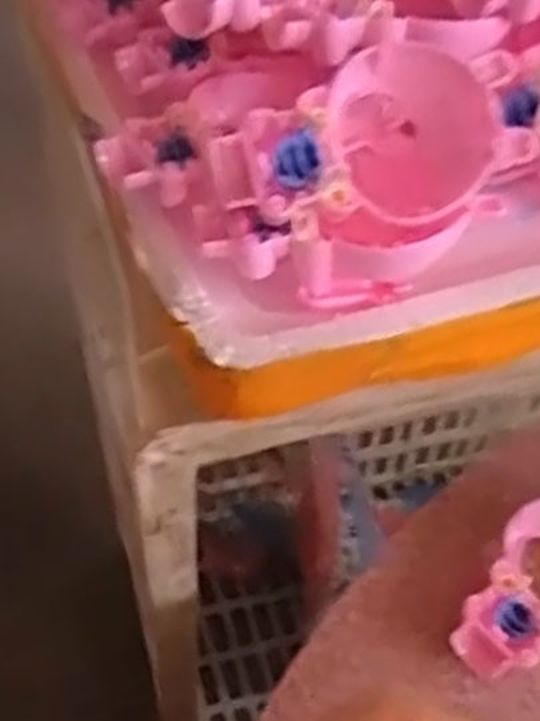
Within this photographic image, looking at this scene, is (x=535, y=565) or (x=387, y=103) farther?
(x=535, y=565)

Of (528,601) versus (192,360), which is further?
(528,601)

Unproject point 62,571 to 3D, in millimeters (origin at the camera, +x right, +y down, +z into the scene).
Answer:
(-289, 291, 1322)

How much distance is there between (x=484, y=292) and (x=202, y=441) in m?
0.115

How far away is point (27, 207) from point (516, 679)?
4.460 ft

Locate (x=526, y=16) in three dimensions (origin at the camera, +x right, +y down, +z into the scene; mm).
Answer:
(92, -122, 381)

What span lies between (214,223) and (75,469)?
1146mm

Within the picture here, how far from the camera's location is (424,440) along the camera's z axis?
0.712m

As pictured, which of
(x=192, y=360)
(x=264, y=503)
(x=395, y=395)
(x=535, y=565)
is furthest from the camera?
(x=264, y=503)

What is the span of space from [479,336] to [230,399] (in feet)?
0.309

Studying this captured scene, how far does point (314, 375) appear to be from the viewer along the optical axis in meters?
0.345

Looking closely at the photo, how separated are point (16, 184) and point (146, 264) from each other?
133.1 centimetres

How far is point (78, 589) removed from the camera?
1.270m

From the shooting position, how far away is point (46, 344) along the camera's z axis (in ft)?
5.071

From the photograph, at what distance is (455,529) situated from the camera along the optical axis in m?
0.442

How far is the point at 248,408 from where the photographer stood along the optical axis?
347 millimetres

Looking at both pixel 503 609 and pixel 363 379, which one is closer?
pixel 363 379

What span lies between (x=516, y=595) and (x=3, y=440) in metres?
1.196

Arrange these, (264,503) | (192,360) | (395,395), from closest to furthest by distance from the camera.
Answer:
(192,360), (395,395), (264,503)

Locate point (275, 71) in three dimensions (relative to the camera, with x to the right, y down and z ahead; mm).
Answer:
(2, -112, 412)

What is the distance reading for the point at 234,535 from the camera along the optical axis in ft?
4.139

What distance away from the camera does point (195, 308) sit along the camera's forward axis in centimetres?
35.0

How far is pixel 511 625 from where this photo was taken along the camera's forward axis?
40.7 cm
